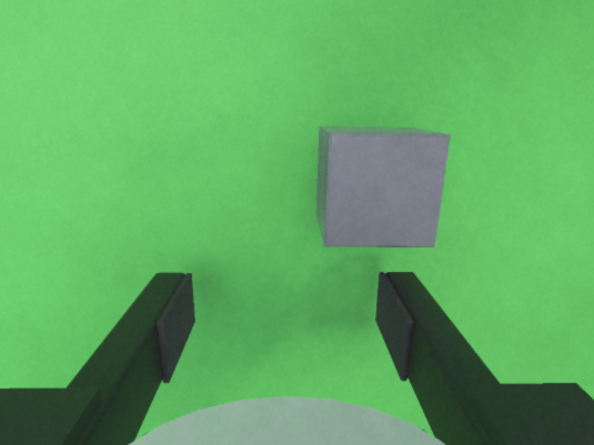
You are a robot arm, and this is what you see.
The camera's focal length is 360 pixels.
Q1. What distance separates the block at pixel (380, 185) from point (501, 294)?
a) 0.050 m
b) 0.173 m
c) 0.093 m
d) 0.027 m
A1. c

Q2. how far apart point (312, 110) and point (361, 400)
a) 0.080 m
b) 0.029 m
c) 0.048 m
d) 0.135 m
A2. d

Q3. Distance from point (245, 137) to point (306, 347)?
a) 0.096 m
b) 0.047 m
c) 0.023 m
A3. a

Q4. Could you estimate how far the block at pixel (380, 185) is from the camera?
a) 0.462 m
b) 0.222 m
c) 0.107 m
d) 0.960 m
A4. c

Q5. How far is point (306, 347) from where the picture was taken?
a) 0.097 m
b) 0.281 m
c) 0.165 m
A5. c

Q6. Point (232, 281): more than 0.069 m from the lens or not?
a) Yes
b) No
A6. a

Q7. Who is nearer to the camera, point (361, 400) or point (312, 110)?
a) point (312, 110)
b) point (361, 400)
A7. a

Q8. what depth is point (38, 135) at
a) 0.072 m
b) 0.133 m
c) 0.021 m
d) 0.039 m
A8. b

